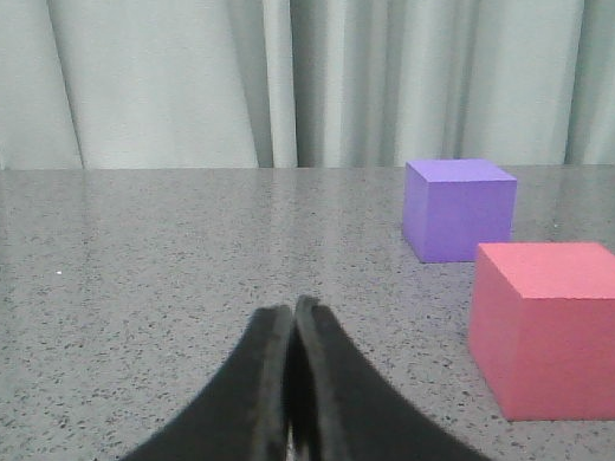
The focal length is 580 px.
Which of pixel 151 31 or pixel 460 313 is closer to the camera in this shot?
pixel 460 313

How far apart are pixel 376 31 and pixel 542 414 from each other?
490mm

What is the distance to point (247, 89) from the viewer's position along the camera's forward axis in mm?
643

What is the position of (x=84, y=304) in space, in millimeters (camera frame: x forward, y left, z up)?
(352, 136, -45)

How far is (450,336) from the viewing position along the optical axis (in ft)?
1.052

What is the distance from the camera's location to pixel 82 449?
236 mm

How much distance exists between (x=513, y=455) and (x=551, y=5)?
52.9 centimetres

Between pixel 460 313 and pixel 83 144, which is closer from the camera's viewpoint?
pixel 460 313

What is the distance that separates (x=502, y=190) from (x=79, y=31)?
0.459 meters

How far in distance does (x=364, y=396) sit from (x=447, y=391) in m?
0.210

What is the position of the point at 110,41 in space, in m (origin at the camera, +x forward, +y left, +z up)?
(0.602, 0.208, 0.199)

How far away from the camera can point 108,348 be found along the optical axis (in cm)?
30.6

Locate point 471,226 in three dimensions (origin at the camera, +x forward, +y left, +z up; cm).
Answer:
(40.4, -11.3, 0.3)

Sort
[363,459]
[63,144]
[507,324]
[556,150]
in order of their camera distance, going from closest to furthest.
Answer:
[363,459] < [507,324] < [63,144] < [556,150]

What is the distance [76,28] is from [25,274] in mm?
320

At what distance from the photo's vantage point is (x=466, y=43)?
658mm

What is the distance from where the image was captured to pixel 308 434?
0.289 feet

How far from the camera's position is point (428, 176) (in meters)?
0.401

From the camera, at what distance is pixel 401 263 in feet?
1.349

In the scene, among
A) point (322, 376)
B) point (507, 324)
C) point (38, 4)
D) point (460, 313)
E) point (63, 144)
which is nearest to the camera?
point (322, 376)

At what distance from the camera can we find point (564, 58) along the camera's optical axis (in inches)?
24.91

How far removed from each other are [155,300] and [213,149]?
323 millimetres

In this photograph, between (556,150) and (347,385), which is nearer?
(347,385)
